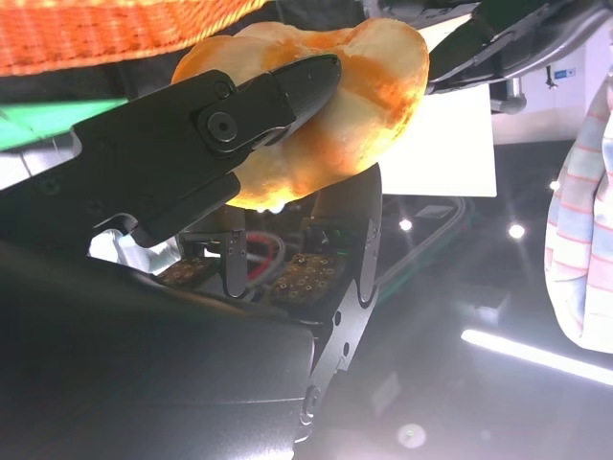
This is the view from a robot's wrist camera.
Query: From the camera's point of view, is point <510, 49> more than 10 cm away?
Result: Yes.
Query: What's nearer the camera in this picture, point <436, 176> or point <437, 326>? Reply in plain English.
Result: Of point <436, 176> and point <437, 326>, the one in front from the camera's view is point <436, 176>.
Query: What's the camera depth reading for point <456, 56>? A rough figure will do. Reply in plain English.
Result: Seen from the camera, point <456, 56> lies at a depth of 23 cm.
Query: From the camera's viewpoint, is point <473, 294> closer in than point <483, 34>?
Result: No.
